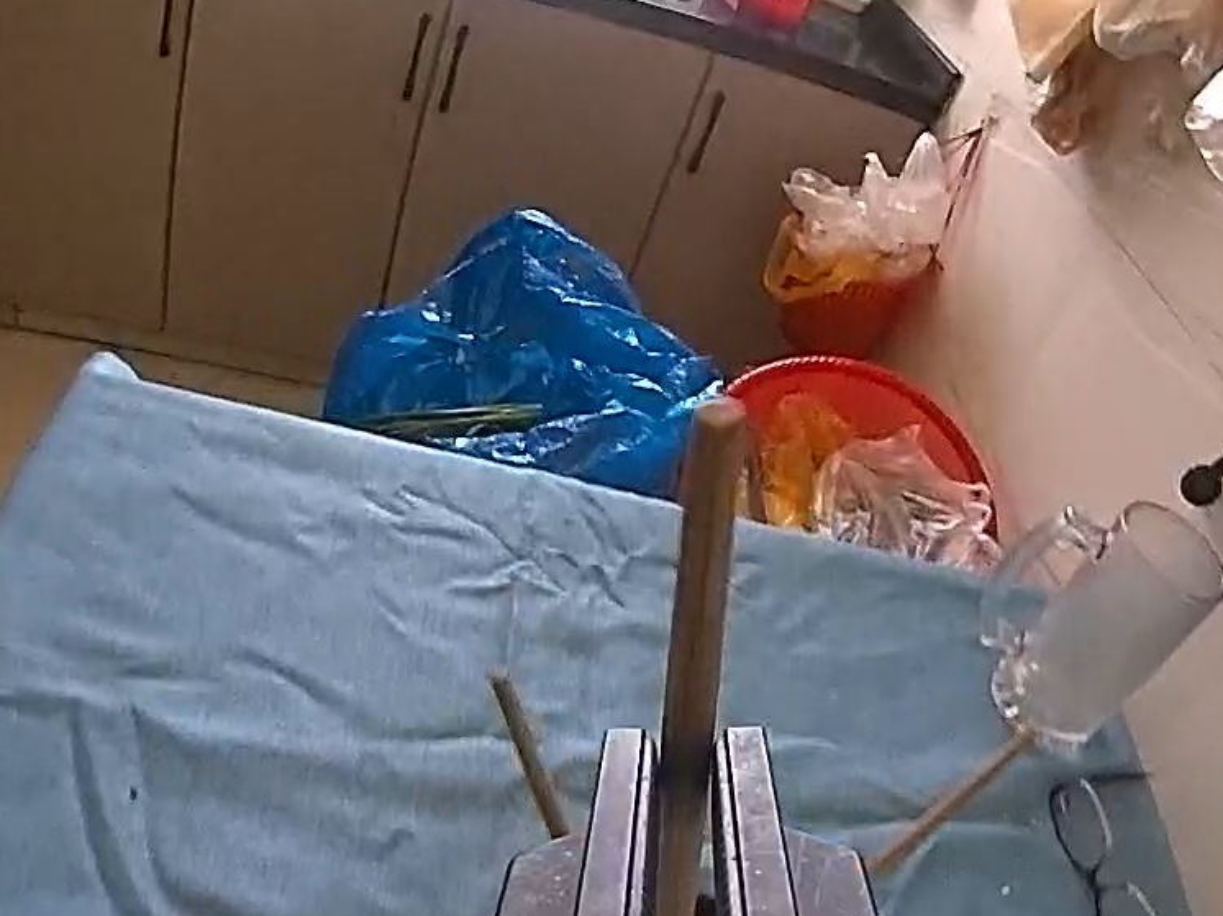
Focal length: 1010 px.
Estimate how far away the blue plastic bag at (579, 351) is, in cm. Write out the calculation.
Real size ≈ 28.8 cm
Opposite edges: (394, 307), (718, 384)
Apparent size = √((718 − 394)² + (384 − 307)²) = 333 px
Depth = focal length × real size ÷ apparent size = 1010 × 28.8 ÷ 333 = 87.4 cm
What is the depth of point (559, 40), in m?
1.26
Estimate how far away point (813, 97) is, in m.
1.34
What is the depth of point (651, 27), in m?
1.26
